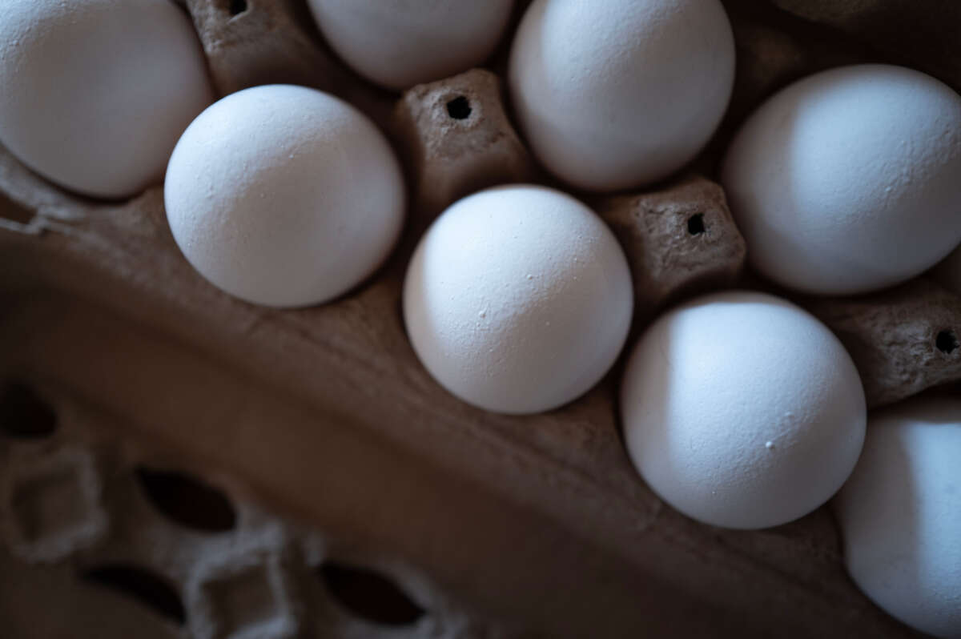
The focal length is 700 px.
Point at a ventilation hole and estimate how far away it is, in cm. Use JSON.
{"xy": [369, 595], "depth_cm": 17.2}
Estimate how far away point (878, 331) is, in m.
0.130
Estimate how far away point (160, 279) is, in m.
0.142
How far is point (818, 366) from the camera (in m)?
0.119
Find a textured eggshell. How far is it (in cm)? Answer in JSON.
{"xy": [741, 410], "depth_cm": 11.6}
